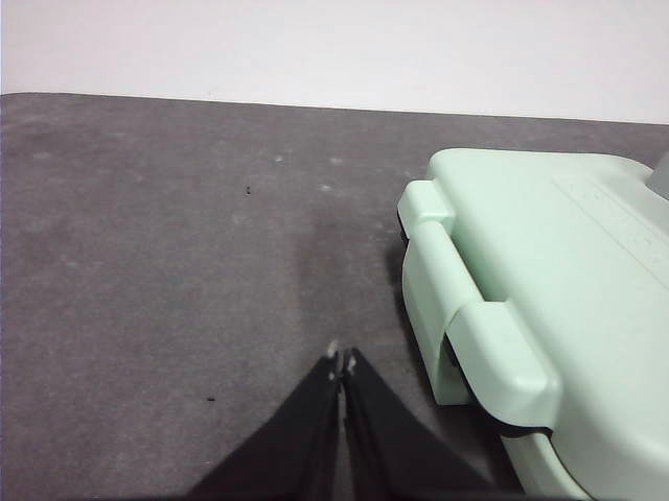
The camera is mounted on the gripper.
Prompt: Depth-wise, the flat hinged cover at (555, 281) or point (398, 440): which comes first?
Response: point (398, 440)

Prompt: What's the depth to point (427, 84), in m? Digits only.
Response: 0.693

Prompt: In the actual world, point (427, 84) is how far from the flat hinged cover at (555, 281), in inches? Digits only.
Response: 21.5

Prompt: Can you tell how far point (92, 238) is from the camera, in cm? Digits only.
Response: 36.3

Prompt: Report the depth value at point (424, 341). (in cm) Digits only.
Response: 25.9

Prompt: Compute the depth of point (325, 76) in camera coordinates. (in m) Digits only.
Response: 0.670

